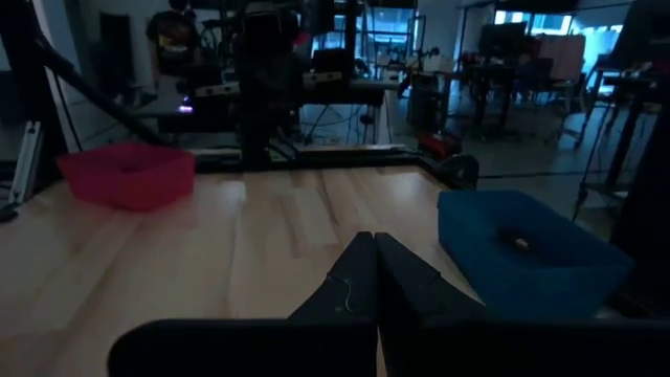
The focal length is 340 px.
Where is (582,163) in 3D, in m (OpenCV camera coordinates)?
(2.704, -0.308, 3.710)

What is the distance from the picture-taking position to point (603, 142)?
3.61 m

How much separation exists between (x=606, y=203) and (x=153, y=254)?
336.2 cm

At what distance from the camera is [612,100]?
3.59m

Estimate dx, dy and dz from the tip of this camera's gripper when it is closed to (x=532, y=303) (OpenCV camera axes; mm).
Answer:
(173, 87, 208)

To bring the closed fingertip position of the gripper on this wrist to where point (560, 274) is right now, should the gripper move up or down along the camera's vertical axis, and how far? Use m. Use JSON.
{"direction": "down", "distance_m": 0.057}

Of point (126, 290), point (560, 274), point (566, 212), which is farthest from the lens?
point (566, 212)

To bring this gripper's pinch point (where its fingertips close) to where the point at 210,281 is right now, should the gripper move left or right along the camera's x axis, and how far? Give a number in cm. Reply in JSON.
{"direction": "left", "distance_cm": 14.9}

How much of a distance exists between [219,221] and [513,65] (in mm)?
4923

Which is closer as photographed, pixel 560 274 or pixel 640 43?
pixel 560 274

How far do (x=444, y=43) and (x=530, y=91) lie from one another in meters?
1.34

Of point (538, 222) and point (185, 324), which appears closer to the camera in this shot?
point (185, 324)

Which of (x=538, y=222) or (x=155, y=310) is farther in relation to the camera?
(x=538, y=222)

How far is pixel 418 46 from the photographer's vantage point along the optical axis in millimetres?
4688

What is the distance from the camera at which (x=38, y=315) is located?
0.31 m

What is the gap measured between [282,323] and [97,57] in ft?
15.08

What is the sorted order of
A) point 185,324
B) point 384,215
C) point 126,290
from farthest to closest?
point 384,215 → point 126,290 → point 185,324

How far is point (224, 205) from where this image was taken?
0.55 meters

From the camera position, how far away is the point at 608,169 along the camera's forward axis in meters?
3.00

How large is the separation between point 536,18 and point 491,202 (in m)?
4.91

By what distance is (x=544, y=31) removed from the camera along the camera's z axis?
4.26 meters

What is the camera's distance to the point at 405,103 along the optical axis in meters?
4.84

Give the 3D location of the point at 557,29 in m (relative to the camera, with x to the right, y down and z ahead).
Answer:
(2.760, -2.034, 4.215)

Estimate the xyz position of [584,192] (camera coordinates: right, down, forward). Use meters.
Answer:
(2.113, 0.004, 2.874)

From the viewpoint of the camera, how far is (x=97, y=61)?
3580 millimetres

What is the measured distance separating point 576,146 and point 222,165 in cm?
488.2

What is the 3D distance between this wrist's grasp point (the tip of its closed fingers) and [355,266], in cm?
3.1
